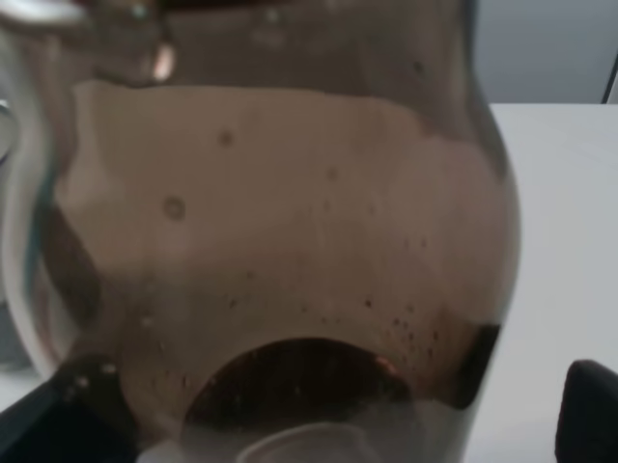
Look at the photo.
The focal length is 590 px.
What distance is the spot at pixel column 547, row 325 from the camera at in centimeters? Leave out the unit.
28.5
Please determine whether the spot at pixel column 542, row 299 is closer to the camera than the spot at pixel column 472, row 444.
no
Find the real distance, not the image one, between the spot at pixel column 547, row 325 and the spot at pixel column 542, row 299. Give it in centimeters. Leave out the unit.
1.5
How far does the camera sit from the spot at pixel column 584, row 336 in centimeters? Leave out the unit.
28.0
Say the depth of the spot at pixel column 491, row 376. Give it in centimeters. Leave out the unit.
26.9
